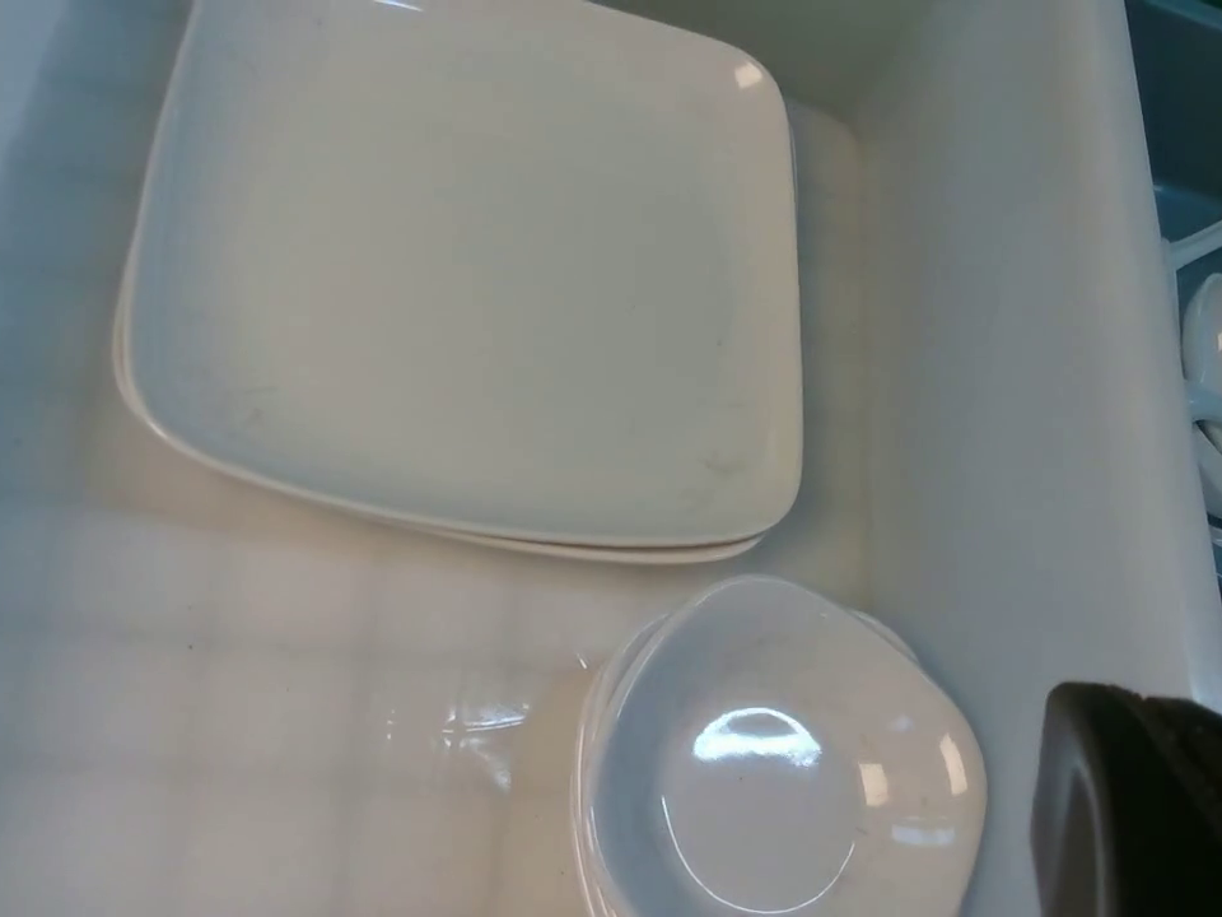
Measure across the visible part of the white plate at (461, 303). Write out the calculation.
True span ≈ 24.7 cm
Edge pixels: (126, 273), (796, 273)
Span in the image = 796 − 126 = 670 px
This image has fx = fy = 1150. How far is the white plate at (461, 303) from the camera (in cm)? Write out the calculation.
Depth = focal length × true span ÷ span in the image = 1150 × 24.7 ÷ 670 = 42.4 cm
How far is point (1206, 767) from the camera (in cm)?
9.6
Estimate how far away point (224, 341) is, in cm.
37.6
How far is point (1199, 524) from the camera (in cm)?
34.0
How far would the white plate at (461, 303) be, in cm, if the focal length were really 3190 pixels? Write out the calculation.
Depth = focal length × true span ÷ span in the image = 3190 × 24.7 ÷ 670 = 117.6 cm
